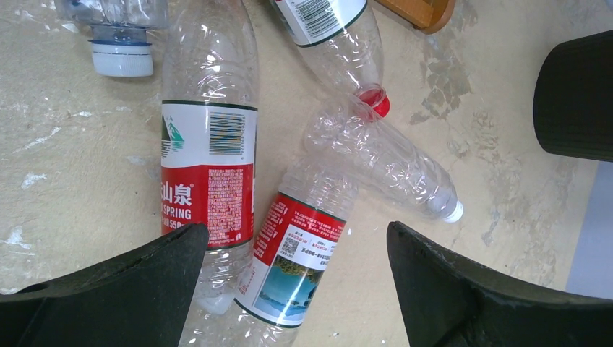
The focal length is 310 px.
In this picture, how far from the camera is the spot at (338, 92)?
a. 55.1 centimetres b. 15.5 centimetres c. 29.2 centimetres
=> c
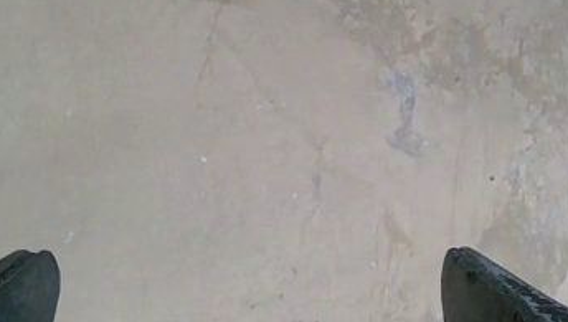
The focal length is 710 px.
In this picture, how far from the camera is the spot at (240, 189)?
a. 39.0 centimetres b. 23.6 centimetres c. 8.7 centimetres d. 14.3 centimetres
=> a
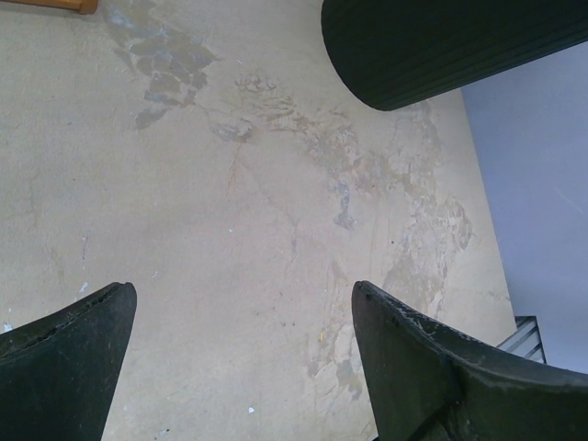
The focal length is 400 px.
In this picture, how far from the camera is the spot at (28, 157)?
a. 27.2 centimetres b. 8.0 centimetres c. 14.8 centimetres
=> a
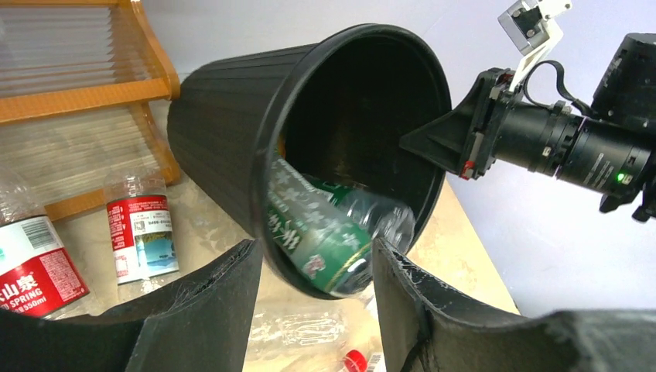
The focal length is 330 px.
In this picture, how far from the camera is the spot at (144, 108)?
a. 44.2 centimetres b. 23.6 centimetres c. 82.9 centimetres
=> a
